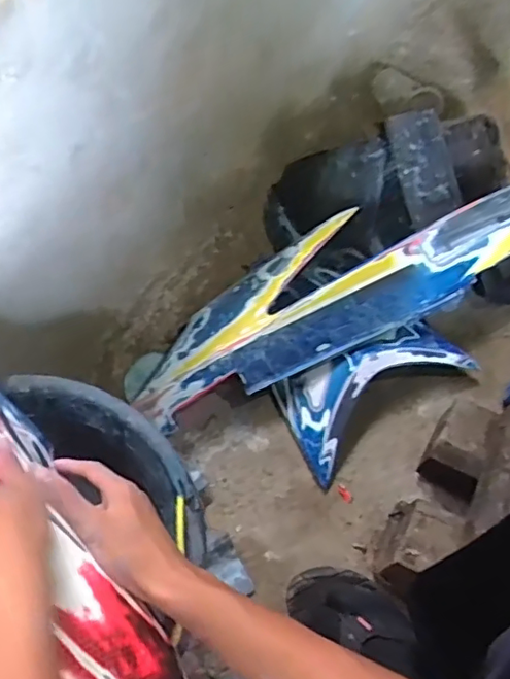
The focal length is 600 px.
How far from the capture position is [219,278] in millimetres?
920

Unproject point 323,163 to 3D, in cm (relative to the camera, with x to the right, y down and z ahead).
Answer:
(9.5, -24.9, 89.8)

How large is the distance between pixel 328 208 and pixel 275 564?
50.8 centimetres

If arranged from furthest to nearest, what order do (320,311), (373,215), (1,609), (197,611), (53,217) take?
(373,215)
(320,311)
(53,217)
(197,611)
(1,609)

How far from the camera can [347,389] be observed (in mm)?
777

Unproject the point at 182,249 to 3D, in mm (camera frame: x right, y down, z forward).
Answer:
(-108, -130, 893)

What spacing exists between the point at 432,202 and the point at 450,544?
17.97 inches

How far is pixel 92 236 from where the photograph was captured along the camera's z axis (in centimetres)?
72.5

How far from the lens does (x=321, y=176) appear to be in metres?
0.905

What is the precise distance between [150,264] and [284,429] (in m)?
0.301

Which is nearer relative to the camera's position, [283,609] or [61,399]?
[61,399]

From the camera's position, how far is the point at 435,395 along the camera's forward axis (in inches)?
32.70

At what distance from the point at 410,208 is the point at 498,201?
0.360 feet

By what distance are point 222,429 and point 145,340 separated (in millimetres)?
167

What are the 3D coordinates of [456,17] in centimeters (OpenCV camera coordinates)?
(34.5, -55.2, 112.9)

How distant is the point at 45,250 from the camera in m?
0.665

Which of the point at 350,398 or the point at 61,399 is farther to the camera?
the point at 350,398

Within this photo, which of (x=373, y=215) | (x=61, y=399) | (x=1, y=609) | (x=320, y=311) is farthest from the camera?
(x=373, y=215)

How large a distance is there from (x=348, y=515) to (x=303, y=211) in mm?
449

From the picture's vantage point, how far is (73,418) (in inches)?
22.74

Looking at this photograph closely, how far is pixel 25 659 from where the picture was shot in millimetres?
291

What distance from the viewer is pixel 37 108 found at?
53.9cm

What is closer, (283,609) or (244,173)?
(283,609)
